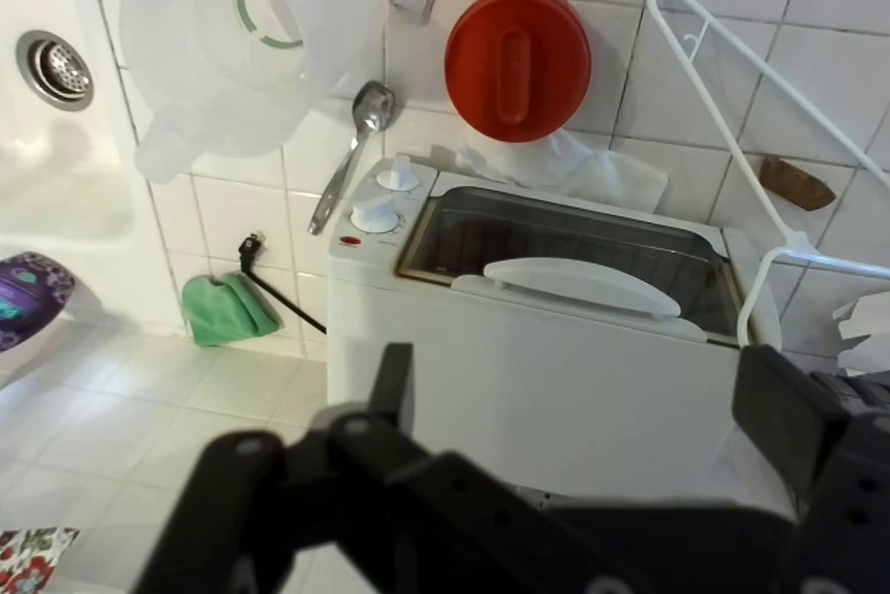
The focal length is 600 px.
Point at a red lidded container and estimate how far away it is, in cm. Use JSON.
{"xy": [472, 82], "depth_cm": 50.2}
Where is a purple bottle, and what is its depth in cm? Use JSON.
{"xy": [7, 306], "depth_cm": 72.3}
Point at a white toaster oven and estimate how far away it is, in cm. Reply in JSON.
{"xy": [530, 364], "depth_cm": 48.9}
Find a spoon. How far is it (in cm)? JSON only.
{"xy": [340, 176], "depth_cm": 64.4}
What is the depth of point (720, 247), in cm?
55.6
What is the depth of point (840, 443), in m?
0.106
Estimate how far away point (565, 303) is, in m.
0.458
